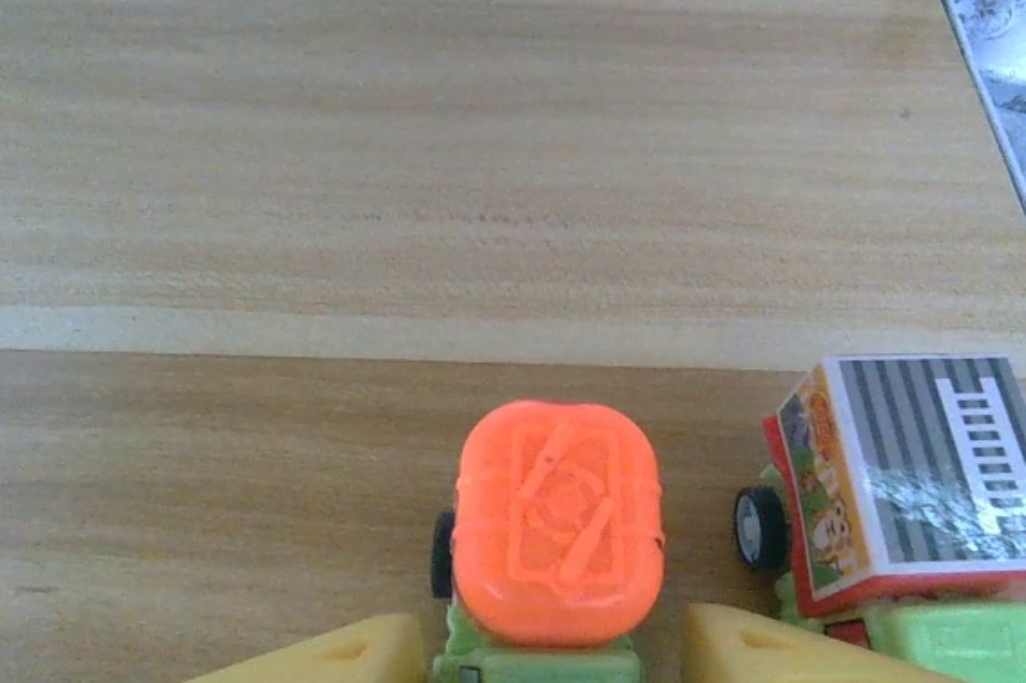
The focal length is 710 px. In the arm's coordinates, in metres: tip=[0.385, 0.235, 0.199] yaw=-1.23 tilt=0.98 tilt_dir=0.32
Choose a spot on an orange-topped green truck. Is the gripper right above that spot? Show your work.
Orange-topped green truck: pixel (561, 520)
Where the gripper would land: (554, 643)
Error right in the image ≈ 0.001 m
Error up in the image ≈ 0.010 m
Image right, in the arm's axes = (cos(yaw), sin(yaw)) = (cos(-1.23), sin(-1.23)) = (0.334, -0.942)
Image up, in the arm's axes = (-sin(yaw), cos(yaw)) = (0.942, 0.334)
Move = error right · image right + error up · image up = 0.001 · (0.334, -0.942) + 0.010 · (0.942, 0.334) = (0.010, 0.002) m
New position = tip + move = (0.385, 0.235) + (0.010, 0.002) = (0.395, 0.237) m
Distance to move = √(0.010² + 0.002²) = 0.010 m
Lined up (within 0.02 m)? 0.010 < 0.02, so yes
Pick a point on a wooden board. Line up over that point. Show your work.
Wooden board: pixel (474, 158)
Where the gripper would land: (554, 643)
Error right in the image ≈ -0.015 m
Error up in the image ≈ 0.103 m
Image right, in the arm's axes = (cos(yaw), sin(yaw)) = (cos(-1.23), sin(-1.23)) = (0.334, -0.942)
Image up, in the arm's axes = (-sin(yaw), cos(yaw)) = (0.942, 0.334)
Move = error right · image right + error up · image up = -0.015 · (0.334, -0.942) + 0.103 · (0.942, 0.334) = (0.092, 0.049) m
New position = tip + move = (0.385, 0.235) + (0.092, 0.049) = (0.477, 0.284) m
Distance to move = √(0.092² + 0.049²) = 0.104 m
Lined up to begin with (within 0.02 m)? 0.104 ≥ 0.02, so no
